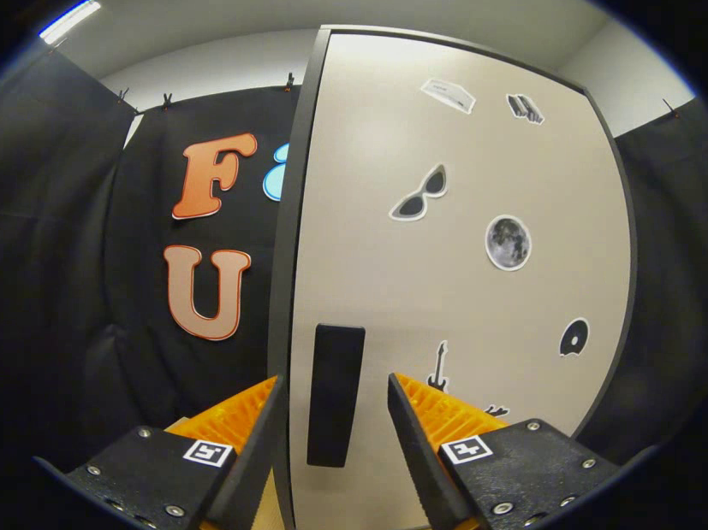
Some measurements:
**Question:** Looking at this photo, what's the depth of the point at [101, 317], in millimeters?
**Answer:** 618 millimeters

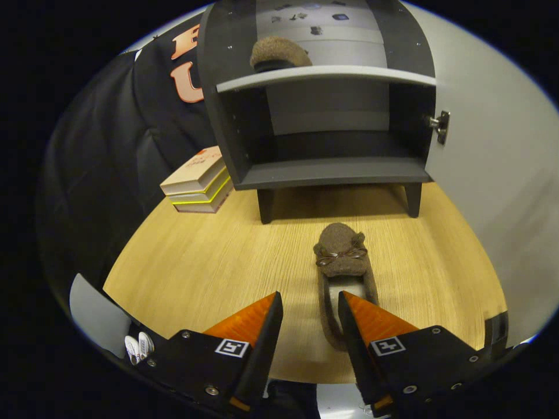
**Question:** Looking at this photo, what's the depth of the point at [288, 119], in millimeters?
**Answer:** 482 millimeters

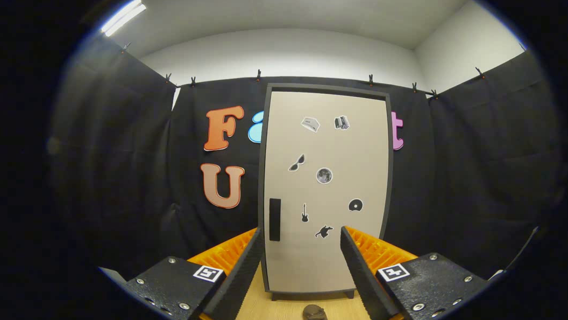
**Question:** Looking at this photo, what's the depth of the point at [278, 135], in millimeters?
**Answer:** 458 millimeters

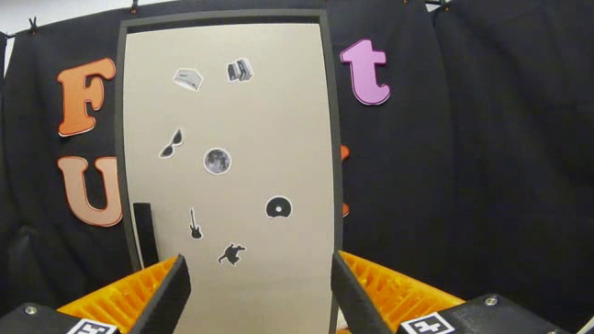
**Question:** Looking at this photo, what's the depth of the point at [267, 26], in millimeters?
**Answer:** 477 millimeters

